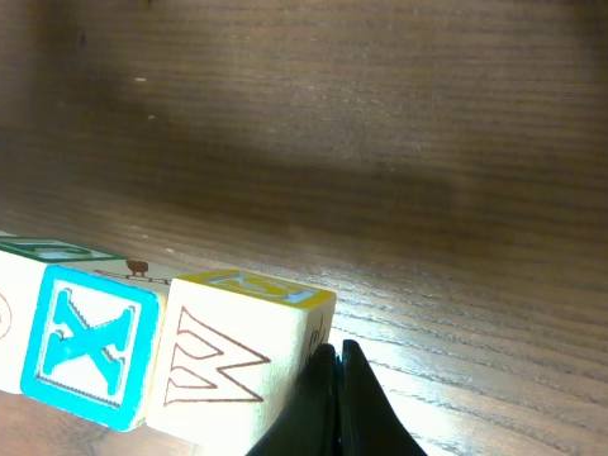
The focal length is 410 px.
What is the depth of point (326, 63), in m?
0.157
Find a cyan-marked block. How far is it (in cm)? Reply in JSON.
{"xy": [98, 316], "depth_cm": 8.9}
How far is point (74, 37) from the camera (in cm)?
18.6
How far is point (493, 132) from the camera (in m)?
0.142
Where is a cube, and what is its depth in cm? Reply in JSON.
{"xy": [247, 321], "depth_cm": 8.0}
